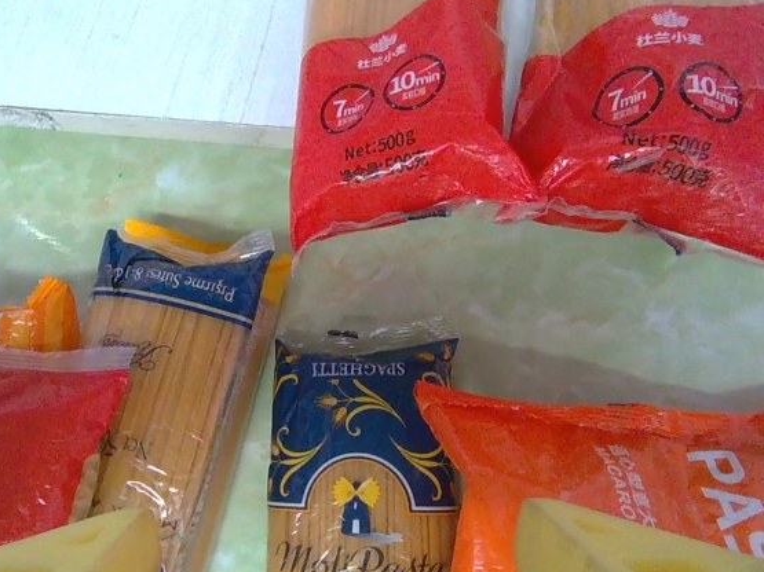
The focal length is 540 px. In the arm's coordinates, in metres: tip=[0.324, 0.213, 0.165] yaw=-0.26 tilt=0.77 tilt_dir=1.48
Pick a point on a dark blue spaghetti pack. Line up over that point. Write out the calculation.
Dark blue spaghetti pack: at (357, 539)
Going straight down, the gripper lands at: (387, 513)
Error right in the picture ≈ -0.012 m
Error up in the picture ≈ -0.009 m
Picture right, in the arm's axes = (cos(yaw), sin(yaw)) = (cos(-0.26), sin(-0.26)) = (0.966, -0.257)
Picture up, in the arm's axes = (-sin(yaw), cos(yaw)) = (0.257, 0.966)
Move = error right · picture right + error up · picture up = -0.012 · (0.966, -0.257) + (-0.009) · (0.257, 0.966) = (-0.014, -0.006) m
Target = tip + move = (0.324, 0.213) + (-0.014, -0.006) = (0.310, 0.207) m
Length of the move = √((-0.014)² + (-0.006)²) = 0.015 m
Lined up to begin with (within 0.02 m)? 0.015 < 0.02, so yes
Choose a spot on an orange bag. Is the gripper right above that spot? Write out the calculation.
Orange bag: at (628, 470)
Going straight down, the gripper lands at: (387, 513)
Error right in the picture ≈ 0.084 m
Error up in the picture ≈ 0.013 m
Picture right, in the arm's axes = (cos(yaw), sin(yaw)) = (cos(-0.26), sin(-0.26)) = (0.966, -0.257)
Picture up, in the arm's axes = (-sin(yaw), cos(yaw)) = (0.257, 0.966)
Move = error right · picture right + error up · picture up = 0.084 · (0.966, -0.257) + 0.013 · (0.257, 0.966) = (0.084, -0.009) m
Target = tip + move = (0.324, 0.213) + (0.084, -0.009) = (0.408, 0.204) m
Length of the move = √(0.084² + (-0.009)²) = 0.084 m
Lined up (within 0.02 m)? 0.084 ≥ 0.02, so no
